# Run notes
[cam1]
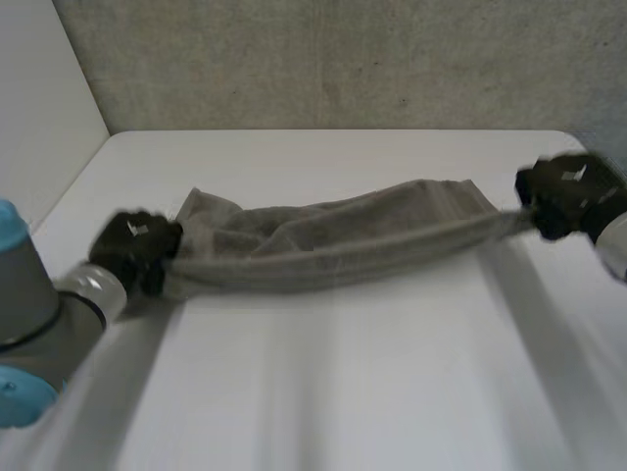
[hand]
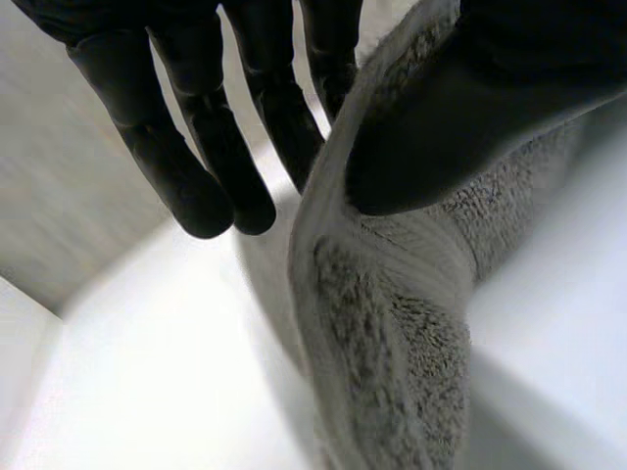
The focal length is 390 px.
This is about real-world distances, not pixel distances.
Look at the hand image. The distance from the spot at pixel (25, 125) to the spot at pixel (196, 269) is 14 inches.
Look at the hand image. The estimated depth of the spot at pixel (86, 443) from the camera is 12 inches.
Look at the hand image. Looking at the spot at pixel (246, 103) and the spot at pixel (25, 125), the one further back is the spot at pixel (246, 103).
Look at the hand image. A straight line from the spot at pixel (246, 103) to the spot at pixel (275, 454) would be 23 inches long.
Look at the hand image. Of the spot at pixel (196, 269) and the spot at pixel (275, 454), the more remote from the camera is the spot at pixel (196, 269).
